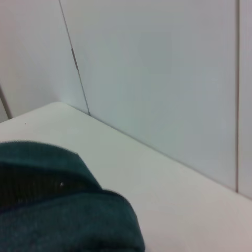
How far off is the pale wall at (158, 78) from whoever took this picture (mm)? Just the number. 428
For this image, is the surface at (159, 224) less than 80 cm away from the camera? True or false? true
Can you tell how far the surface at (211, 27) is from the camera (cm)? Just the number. 32.7
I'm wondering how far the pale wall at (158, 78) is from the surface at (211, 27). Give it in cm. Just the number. 11.5
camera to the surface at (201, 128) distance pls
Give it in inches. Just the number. 16.1
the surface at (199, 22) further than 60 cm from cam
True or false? false
